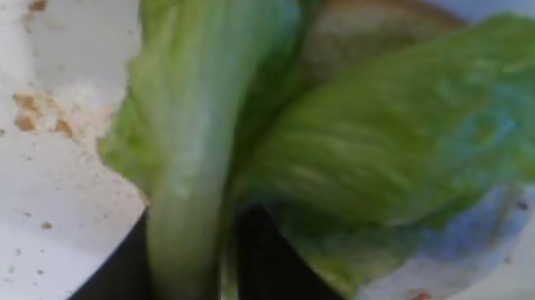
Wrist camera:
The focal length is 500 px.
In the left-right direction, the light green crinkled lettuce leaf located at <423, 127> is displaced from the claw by 39 mm to the right.
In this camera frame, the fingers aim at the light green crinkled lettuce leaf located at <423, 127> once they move up.
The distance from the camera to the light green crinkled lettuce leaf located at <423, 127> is 92 mm.
